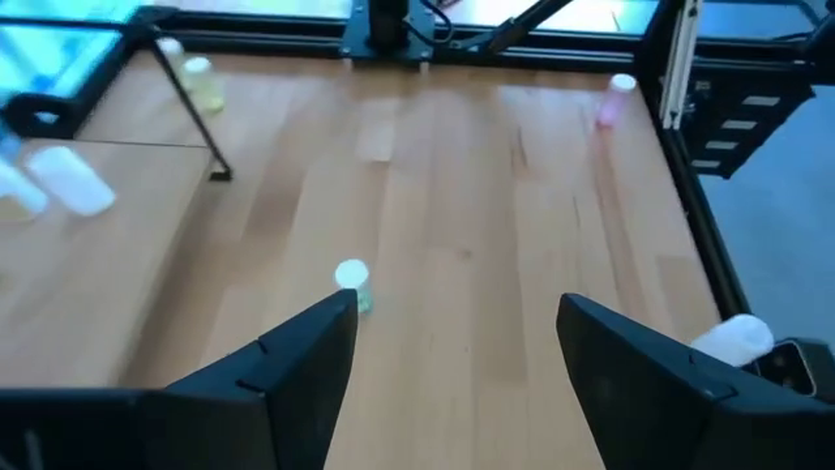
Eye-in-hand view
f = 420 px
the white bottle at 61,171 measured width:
38 millimetres
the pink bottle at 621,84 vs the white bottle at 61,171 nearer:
the white bottle
